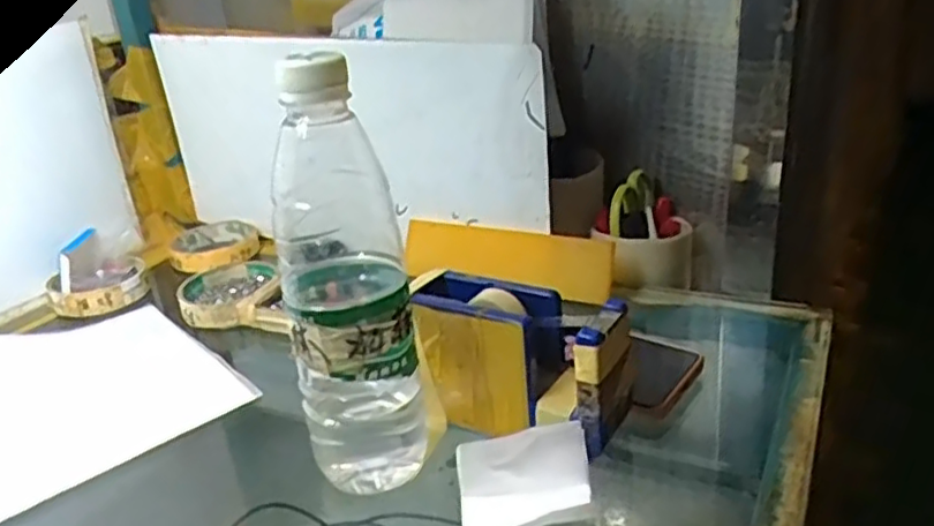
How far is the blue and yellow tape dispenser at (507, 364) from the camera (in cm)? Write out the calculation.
Edges: (416, 339), (633, 376)
Real span ≈ 12.8 cm
Span in the image = √((633 − 416)² + (376 − 339)²) = 220 px
Focal length ≈ 750 px
Depth = focal length × real span / span in the image = 750 × 12.8 / 220 = 43.6 cm
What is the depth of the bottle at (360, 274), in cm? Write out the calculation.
Edges: (309, 51), (377, 495)
Real span ≈ 23.4 cm
Span in the image = √((377 − 309)² + (495 − 51)²) = 449 px
Depth = focal length × real span / span in the image = 750 × 23.4 / 449 = 39.1 cm
